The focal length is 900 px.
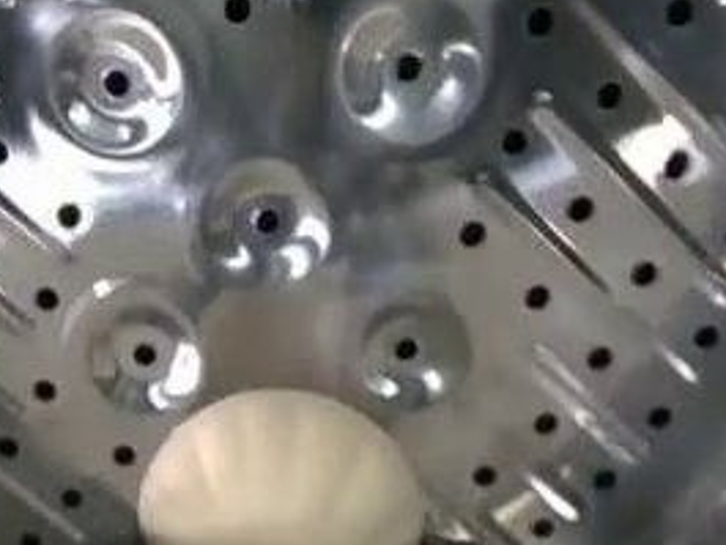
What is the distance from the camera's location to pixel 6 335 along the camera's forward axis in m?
0.233

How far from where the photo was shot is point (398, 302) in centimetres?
23.5

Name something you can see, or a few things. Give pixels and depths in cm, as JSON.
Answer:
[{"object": "steamer", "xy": [173, 162], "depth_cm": 22.1}]

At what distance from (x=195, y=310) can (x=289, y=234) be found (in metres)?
0.032

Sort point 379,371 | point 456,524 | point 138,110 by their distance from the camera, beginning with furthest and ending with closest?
1. point 456,524
2. point 379,371
3. point 138,110

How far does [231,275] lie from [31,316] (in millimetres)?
56

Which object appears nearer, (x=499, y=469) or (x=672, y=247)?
(x=672, y=247)

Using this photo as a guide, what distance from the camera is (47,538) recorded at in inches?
10.15

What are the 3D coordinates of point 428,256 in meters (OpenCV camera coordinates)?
(0.016, -0.004, 0.232)

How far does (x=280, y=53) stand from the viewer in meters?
0.215

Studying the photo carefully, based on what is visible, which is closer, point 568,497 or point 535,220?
point 535,220

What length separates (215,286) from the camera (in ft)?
0.758

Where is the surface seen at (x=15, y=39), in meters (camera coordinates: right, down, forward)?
(-0.084, -0.056, 0.211)

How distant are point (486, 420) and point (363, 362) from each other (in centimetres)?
3.7

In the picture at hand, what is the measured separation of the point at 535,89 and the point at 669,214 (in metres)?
0.046

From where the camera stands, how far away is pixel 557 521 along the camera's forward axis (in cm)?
26.3

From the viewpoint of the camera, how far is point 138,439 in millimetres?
246

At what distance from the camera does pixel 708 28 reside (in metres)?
0.219
